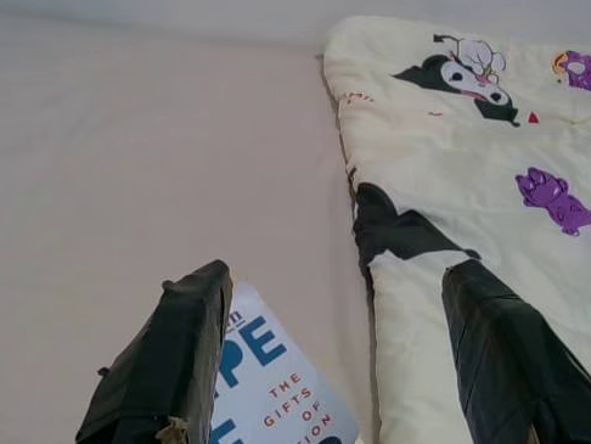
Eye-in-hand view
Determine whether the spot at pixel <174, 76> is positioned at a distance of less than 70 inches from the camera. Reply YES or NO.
YES
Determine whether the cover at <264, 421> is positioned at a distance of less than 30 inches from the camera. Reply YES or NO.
YES
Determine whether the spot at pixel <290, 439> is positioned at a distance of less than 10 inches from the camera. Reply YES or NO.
NO
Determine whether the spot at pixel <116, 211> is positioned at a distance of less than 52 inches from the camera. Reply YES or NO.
YES
